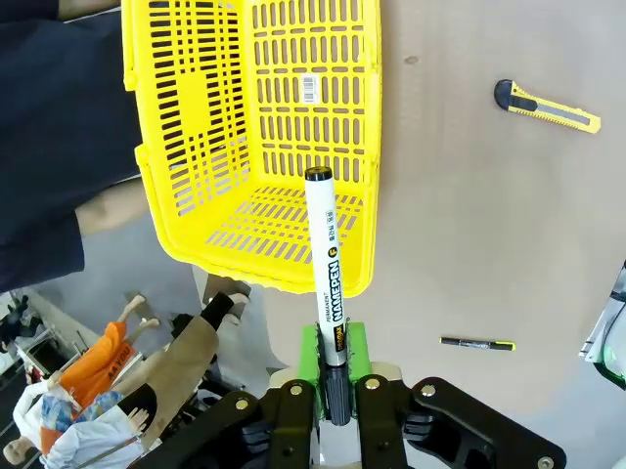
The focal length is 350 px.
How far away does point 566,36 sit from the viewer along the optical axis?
0.284 metres

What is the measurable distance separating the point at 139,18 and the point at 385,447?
1.296 feet

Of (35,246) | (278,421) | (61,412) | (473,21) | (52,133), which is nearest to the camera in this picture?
(278,421)

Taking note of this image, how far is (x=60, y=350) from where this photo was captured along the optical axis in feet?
14.396

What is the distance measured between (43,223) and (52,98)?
18.4 centimetres

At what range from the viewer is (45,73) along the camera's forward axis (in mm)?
332

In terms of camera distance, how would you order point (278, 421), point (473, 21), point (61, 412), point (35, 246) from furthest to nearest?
point (61, 412) → point (35, 246) → point (473, 21) → point (278, 421)

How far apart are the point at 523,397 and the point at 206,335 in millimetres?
1622

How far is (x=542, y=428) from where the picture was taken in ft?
5.604

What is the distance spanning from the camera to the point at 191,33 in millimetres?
350

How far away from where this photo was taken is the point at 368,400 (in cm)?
9.6

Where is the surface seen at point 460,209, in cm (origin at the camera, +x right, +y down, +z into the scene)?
(19.8, -3.8, 44.3)

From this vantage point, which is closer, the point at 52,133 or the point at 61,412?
the point at 52,133

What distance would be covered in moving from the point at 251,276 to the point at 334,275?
262mm

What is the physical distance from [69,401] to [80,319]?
2.440 metres

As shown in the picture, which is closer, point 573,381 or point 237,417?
point 237,417

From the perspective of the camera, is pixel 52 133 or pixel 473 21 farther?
pixel 52 133

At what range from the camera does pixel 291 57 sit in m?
0.424

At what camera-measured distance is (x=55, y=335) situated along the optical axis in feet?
14.576

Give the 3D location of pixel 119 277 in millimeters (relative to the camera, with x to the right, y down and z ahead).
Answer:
(-1599, 335, 2634)

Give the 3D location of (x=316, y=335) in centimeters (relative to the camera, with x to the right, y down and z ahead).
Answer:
(0.2, 3.7, 13.1)

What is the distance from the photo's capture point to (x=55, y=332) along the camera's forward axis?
173.96 inches

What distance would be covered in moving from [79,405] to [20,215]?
205.9 cm
